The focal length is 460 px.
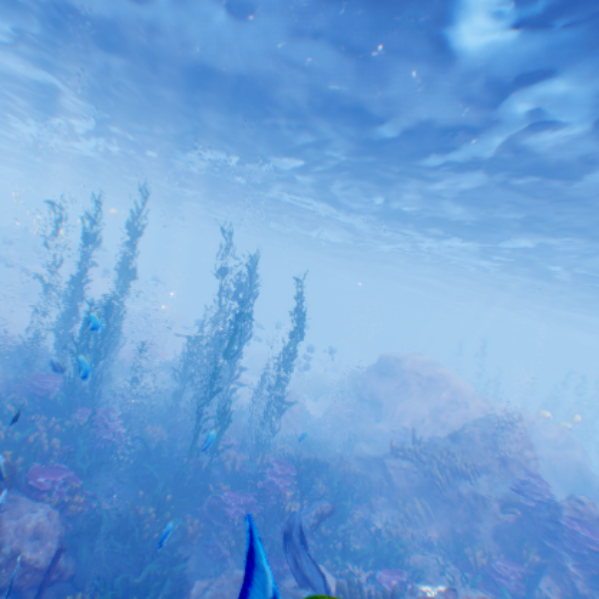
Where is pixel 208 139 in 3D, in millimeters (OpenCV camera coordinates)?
(-4314, -7368, 21401)

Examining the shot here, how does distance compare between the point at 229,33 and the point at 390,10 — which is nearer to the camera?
the point at 390,10

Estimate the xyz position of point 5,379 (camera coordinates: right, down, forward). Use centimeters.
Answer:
(-1027, 277, 1506)

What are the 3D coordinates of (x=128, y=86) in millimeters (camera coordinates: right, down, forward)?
(-6636, -8126, 17552)

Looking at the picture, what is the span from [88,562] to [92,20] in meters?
14.4

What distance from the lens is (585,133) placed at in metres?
13.1

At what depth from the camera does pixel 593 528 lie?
11.4m

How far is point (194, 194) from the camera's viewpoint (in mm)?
35109

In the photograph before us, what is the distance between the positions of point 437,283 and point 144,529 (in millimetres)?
41846

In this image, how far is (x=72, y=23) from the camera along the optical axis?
13828mm

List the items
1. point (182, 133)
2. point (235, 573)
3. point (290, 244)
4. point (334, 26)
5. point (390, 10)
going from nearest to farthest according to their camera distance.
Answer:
point (235, 573)
point (390, 10)
point (334, 26)
point (182, 133)
point (290, 244)

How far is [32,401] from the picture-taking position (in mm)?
12947

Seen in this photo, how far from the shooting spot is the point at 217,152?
2305 centimetres

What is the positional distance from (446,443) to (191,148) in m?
18.1

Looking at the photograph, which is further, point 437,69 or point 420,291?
point 420,291

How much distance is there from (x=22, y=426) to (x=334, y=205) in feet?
67.3

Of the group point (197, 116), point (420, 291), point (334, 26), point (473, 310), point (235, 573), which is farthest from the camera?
point (473, 310)

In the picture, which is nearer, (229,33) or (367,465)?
(229,33)

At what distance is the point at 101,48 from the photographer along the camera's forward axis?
1494cm

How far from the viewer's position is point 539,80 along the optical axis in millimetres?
11294

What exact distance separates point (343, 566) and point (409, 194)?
52.5ft

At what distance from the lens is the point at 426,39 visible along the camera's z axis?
1077cm

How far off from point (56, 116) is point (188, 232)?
39.8m
